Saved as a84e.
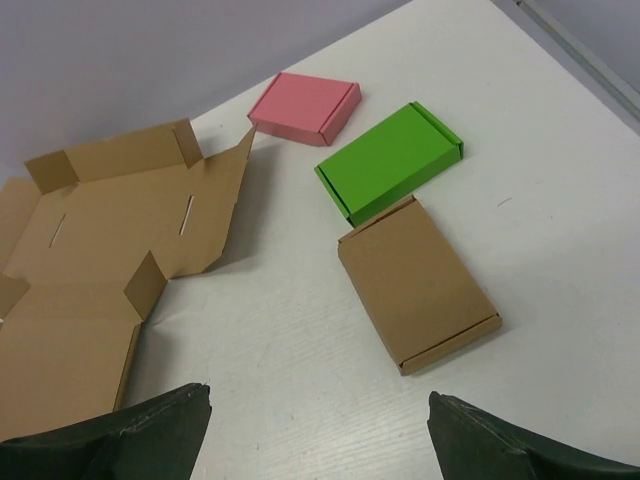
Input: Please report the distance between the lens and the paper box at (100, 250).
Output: From the viewpoint of this photo, the paper box at (100, 250) is 49.1 cm away.
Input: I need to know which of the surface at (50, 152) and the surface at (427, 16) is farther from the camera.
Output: Between the surface at (427, 16) and the surface at (50, 152), the one that lies farther from the camera is the surface at (50, 152).
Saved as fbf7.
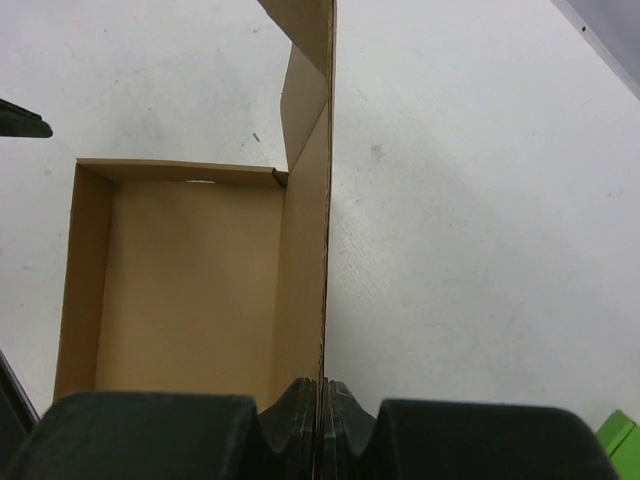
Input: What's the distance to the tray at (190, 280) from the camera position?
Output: The distance from the camera to the tray at (190, 280) comes out to 39.6 cm.
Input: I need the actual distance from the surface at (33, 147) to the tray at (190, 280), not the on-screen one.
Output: The estimated distance from the tray at (190, 280) to the surface at (33, 147) is 22.2 cm.
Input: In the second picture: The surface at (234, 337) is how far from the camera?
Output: From the lens, the surface at (234, 337) is about 39.0 cm away.
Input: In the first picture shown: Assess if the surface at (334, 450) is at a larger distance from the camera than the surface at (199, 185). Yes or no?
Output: No.
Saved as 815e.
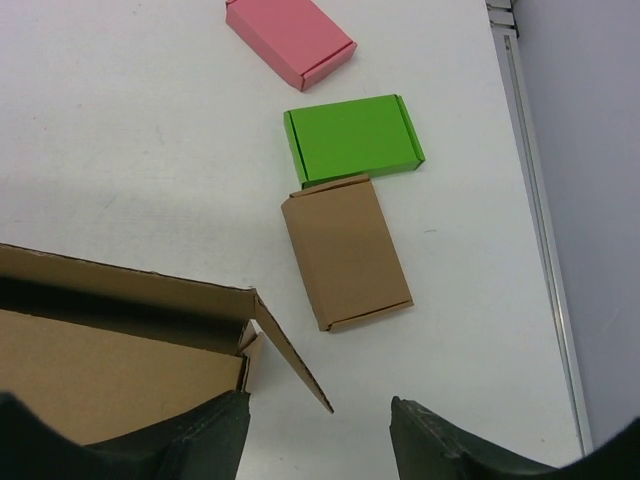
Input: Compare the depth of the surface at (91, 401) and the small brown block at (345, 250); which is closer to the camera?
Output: The surface at (91, 401) and the small brown block at (345, 250) differ in depth, and the closer of them is the surface at (91, 401).
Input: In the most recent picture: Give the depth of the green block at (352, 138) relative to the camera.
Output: Relative to the camera, the green block at (352, 138) sits at a depth of 38.8 cm.
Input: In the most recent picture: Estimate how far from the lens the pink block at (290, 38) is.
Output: From where the picture was taken, the pink block at (290, 38) is about 40.6 cm away.
